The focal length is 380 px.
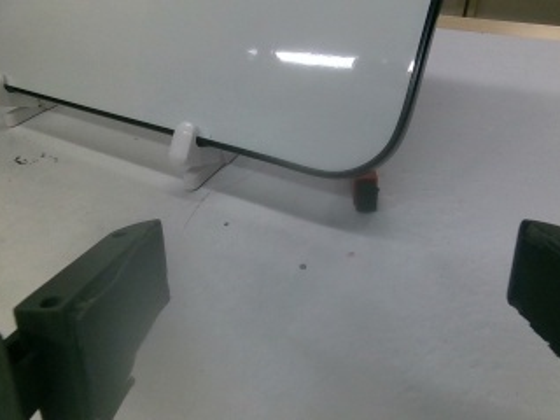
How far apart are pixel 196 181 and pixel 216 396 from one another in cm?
11.4

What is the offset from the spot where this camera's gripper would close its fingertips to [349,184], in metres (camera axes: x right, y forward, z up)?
(0.022, 0.092, 0.020)

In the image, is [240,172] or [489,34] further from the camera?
[489,34]

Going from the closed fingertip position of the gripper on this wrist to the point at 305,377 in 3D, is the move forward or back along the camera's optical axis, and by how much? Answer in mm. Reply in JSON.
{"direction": "forward", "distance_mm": 23}

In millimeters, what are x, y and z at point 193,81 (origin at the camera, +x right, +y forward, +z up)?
(-44, 197, 66)

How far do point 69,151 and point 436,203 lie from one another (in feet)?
0.735

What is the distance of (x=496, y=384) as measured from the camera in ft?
0.412

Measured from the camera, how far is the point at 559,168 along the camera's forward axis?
198 millimetres

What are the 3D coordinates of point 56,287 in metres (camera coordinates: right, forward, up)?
(-0.038, 0.066, -0.013)

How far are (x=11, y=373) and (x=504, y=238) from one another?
18.1 centimetres

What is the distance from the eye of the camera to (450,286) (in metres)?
0.155

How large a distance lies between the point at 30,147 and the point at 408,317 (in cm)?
25.3

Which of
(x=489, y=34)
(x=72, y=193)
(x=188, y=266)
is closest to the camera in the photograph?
(x=188, y=266)

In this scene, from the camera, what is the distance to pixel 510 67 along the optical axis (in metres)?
0.283

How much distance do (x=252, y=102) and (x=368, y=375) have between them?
0.424 feet

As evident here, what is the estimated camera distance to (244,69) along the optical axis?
0.607ft

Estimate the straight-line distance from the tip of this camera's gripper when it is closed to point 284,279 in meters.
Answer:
0.060

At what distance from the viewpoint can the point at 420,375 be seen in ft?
0.428

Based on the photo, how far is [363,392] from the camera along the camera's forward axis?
128 mm

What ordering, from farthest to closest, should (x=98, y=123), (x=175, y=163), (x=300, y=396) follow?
(x=98, y=123), (x=175, y=163), (x=300, y=396)

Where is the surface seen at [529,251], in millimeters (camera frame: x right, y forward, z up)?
(56, 82, -9)

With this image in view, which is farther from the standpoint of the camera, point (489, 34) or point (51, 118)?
point (489, 34)

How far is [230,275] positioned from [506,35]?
1.079 ft

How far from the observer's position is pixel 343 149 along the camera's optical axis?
0.166 meters

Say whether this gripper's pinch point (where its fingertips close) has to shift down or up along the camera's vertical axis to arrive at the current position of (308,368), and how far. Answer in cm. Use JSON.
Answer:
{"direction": "down", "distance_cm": 5.1}

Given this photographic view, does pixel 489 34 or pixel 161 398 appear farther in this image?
pixel 489 34

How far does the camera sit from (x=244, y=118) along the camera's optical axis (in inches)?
7.32
